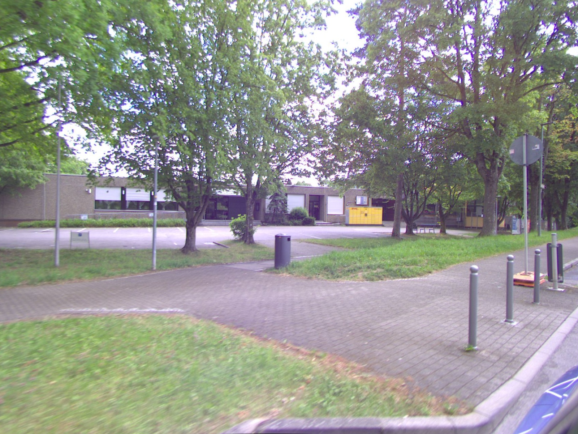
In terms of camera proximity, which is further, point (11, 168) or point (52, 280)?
point (11, 168)

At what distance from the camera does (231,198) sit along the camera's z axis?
39865 mm

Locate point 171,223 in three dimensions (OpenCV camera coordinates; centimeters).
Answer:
(-1073, 57, 3230)

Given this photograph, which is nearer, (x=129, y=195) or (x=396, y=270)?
(x=396, y=270)

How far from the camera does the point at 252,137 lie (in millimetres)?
13597

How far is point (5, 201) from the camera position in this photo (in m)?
28.9

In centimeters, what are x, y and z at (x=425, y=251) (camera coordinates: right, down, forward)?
(393, 97, 1063)

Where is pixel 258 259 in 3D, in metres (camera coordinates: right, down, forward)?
(-1.18, 1.59, 13.97)

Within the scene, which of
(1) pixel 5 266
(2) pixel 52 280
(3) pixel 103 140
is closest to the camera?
(2) pixel 52 280

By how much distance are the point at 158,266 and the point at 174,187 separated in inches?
220

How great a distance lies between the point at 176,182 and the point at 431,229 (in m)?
29.0

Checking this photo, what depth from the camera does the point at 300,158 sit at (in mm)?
20138

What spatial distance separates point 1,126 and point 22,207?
873 inches

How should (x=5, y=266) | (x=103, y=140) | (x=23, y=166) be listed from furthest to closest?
(x=23, y=166) > (x=103, y=140) > (x=5, y=266)

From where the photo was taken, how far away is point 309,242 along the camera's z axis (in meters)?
21.7

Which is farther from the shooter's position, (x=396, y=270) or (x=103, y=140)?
(x=103, y=140)

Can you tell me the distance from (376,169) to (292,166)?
5.15 metres

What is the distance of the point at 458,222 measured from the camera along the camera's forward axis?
155ft

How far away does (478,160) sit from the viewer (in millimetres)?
19667

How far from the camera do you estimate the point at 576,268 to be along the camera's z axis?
10.6 meters

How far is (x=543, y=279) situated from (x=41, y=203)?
3487 cm

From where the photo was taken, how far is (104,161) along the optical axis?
12.7 m

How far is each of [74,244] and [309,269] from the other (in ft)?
45.9
